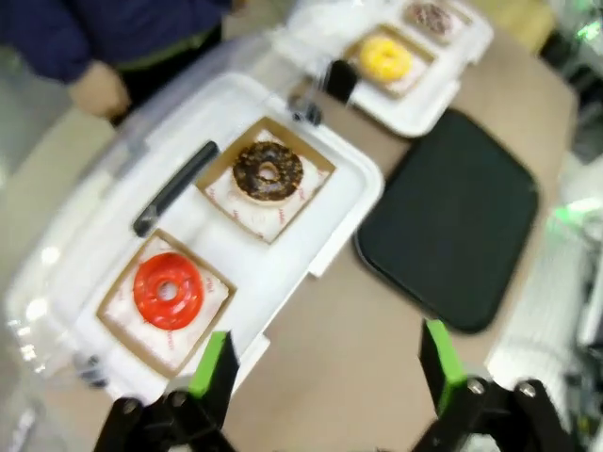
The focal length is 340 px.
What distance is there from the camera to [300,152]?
0.471m

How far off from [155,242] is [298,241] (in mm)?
184

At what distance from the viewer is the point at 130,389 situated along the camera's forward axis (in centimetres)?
35.3

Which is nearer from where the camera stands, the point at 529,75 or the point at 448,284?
the point at 448,284

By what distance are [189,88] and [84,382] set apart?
0.359m

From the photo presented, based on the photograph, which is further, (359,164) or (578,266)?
(578,266)

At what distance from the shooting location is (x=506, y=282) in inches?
18.79

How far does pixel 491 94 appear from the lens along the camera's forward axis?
0.582 meters

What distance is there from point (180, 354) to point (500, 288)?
0.478 meters

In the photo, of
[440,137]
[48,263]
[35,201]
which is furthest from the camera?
[35,201]

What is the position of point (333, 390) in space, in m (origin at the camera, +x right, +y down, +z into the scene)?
(0.041, 0.204, 0.405)

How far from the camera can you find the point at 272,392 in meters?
0.395

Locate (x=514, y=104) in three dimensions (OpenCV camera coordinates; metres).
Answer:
(0.449, -0.266, 0.587)

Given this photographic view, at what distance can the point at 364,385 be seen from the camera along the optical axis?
1.347ft

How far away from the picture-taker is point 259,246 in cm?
43.7

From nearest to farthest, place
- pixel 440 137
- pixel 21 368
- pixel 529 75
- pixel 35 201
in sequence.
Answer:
pixel 21 368 < pixel 440 137 < pixel 529 75 < pixel 35 201

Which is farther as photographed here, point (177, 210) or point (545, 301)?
point (545, 301)

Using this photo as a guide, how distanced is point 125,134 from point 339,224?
0.290m

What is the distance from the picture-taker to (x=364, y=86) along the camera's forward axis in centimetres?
52.7

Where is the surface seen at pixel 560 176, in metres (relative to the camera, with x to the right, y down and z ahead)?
(0.532, -0.112, 0.554)

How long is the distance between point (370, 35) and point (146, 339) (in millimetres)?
613

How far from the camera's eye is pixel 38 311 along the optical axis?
238mm

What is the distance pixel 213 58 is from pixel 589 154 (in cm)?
201.1
